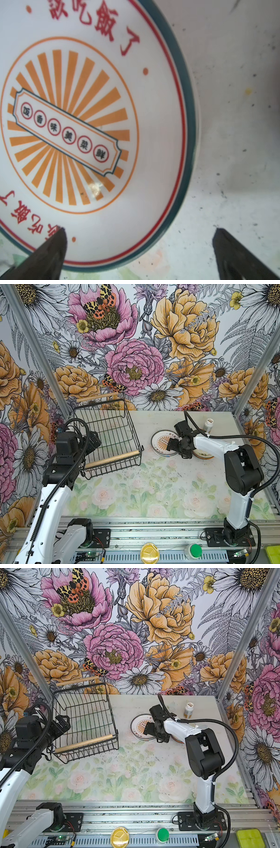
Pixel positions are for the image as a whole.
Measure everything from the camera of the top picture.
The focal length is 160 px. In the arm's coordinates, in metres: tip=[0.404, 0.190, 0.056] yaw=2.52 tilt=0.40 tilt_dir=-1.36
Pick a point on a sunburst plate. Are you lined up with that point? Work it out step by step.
Sunburst plate: pixel (66, 121)
Where the gripper would land: (141, 230)
Offset right in the image ~ -0.059 m
Offset up in the image ~ 0.064 m
Image right, in the arm's axes = (cos(yaw), sin(yaw)) = (cos(2.52), sin(2.52)) = (-0.813, 0.582)
Image up, in the arm's axes = (-sin(yaw), cos(yaw)) = (-0.582, -0.813)
Move = offset right * image right + offset up * image up = -0.059 * (-0.813, 0.582) + 0.064 * (-0.582, -0.813) = (0.011, -0.086) m
Goal = tip + move = (0.404, 0.190) + (0.011, -0.086) = (0.415, 0.104) m
Distance to move = sqrt(0.011**2 + (-0.086)**2) = 0.087 m
Lined up (within 0.02 m)? 0.087 >= 0.02, so no
